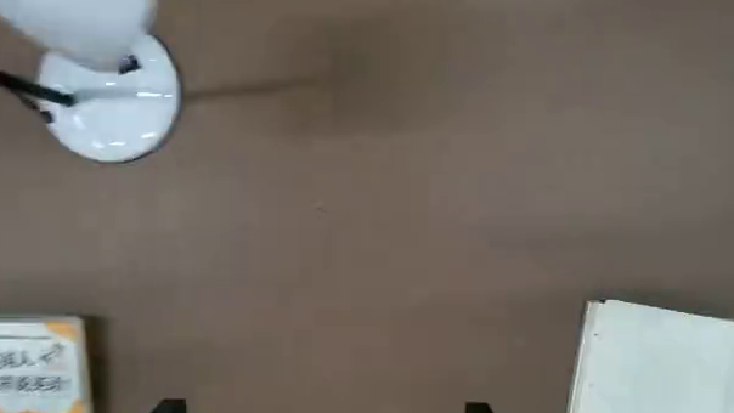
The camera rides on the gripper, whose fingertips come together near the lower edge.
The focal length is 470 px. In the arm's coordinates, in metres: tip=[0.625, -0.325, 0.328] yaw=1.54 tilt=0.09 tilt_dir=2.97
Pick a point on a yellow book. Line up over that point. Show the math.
Yellow book: pixel (26, 377)
Where the gripper would land: (346, 292)
Offset right in the image ≈ -0.320 m
Offset up in the image ≈ -0.081 m
Image right, in the arm's axes = (cos(yaw), sin(yaw)) = (cos(1.54), sin(1.54)) = (0.031, 1.000)
Image up, in the arm's axes = (-sin(yaw), cos(yaw)) = (-1.000, 0.031)
Move = offset right * image right + offset up * image up = -0.320 * (0.031, 1.000) + (-0.081) * (-1.000, 0.031) = (0.071, -0.323) m
Goal = tip + move = (0.625, -0.325) + (0.071, -0.323) = (0.696, -0.648) m
Length of the move = sqrt(0.071^2 + (-0.323)^2) = 0.331 m
Lined up before moving (within 0.02 m)? 0.331 >= 0.02, so no
